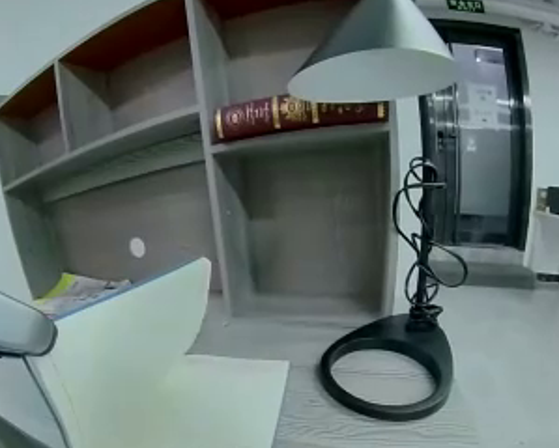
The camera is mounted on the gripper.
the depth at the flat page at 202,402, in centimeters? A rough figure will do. 24cm.
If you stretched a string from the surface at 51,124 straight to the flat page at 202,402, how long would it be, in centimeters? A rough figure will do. 82cm.
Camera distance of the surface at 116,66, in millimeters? 583mm.
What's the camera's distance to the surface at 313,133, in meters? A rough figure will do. 0.39m.
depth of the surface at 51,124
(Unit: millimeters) 646mm.
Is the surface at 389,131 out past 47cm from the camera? No.
